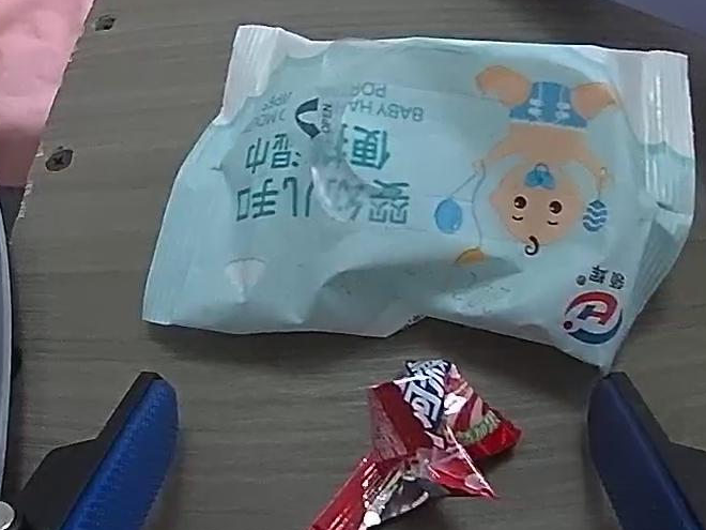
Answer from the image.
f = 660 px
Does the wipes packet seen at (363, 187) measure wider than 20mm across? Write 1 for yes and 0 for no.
1
